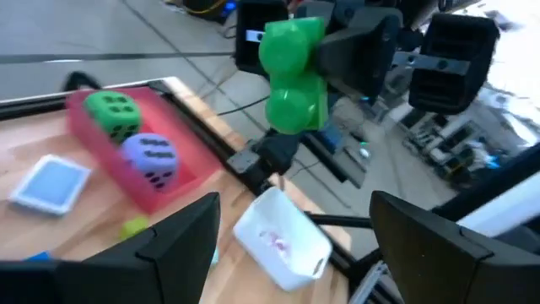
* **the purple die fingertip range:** 416 mm
